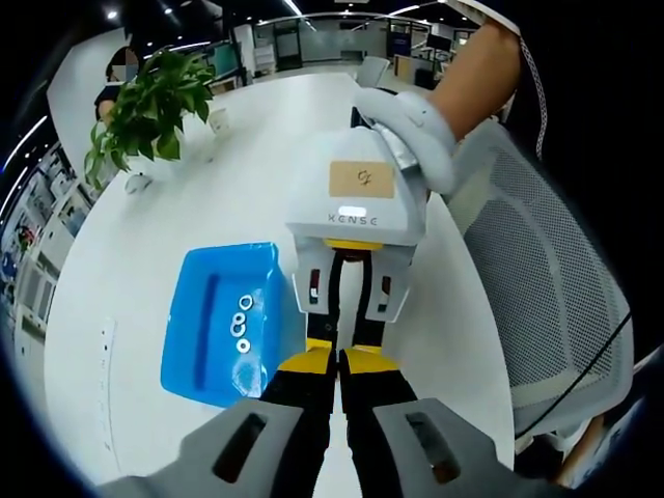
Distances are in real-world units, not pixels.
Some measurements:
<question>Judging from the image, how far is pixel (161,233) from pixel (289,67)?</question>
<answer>688.1 cm.</answer>
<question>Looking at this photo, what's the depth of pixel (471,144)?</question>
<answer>27.6 cm.</answer>
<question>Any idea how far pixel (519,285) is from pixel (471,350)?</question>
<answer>12.2 cm.</answer>
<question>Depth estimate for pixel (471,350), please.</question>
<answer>19.3 cm.</answer>
